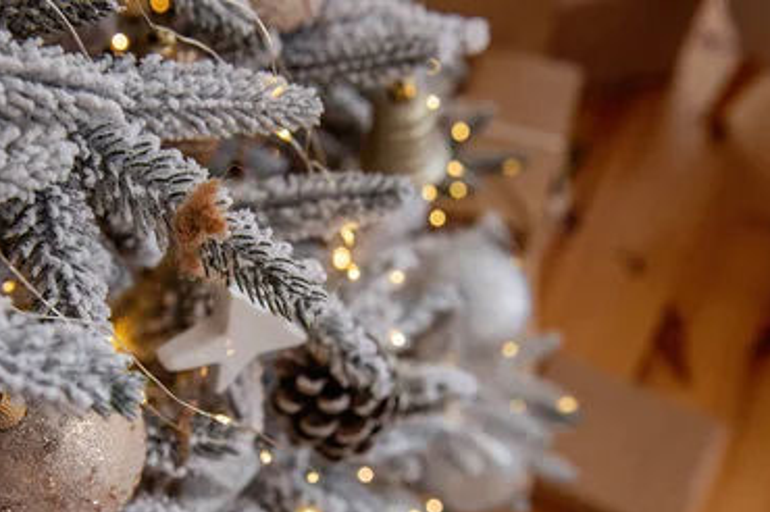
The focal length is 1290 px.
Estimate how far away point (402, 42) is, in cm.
61.3
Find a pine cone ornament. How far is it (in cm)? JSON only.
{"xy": [327, 406], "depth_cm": 59.1}
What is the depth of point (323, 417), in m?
0.60
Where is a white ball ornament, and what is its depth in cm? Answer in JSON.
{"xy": [485, 288], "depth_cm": 83.9}
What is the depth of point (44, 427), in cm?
50.5
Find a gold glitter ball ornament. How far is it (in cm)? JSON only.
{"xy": [57, 473], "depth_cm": 50.6}
